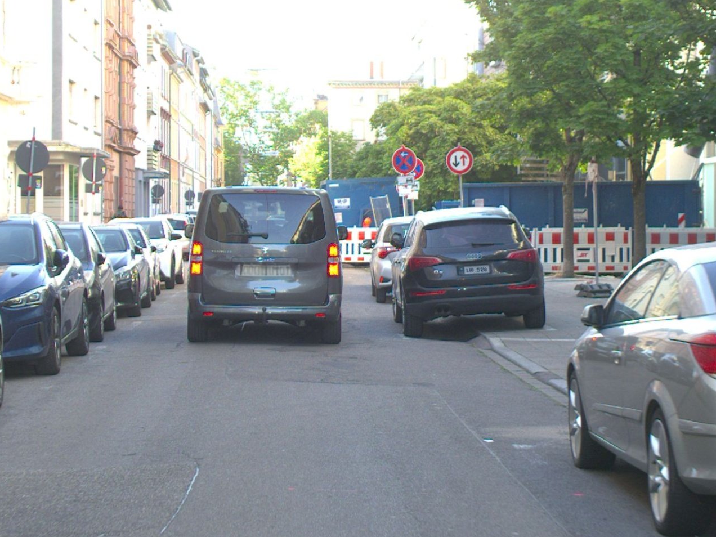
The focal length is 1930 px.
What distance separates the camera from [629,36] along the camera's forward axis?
3117cm

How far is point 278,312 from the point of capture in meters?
22.2

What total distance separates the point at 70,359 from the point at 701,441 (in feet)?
34.3

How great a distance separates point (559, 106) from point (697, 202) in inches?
372

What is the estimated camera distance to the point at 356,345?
2318 cm

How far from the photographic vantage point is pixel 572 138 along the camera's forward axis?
34.7 m

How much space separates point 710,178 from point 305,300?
73.0 ft

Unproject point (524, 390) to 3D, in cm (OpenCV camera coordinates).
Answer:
(153, 112, 1784)

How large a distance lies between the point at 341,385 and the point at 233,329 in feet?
17.6

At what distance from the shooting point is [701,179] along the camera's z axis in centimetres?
5082

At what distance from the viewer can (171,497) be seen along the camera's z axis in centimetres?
1041

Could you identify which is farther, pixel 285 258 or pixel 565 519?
pixel 285 258

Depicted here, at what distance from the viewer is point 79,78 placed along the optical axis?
59436 mm

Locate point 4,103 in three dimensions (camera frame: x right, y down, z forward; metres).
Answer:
(-7.76, -3.59, 42.08)

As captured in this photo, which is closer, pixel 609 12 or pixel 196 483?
pixel 196 483

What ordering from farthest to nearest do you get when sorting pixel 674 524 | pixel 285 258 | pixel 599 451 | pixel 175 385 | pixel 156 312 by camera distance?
pixel 156 312
pixel 285 258
pixel 175 385
pixel 599 451
pixel 674 524

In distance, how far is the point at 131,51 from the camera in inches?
2987

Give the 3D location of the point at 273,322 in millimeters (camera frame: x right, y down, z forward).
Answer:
(-974, 615, 22237)

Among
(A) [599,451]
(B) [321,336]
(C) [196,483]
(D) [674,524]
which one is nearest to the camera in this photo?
(D) [674,524]

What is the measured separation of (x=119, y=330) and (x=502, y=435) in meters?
10.8

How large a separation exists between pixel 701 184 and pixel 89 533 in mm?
34827

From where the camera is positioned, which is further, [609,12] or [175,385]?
[609,12]

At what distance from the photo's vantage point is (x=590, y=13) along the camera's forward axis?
105 ft
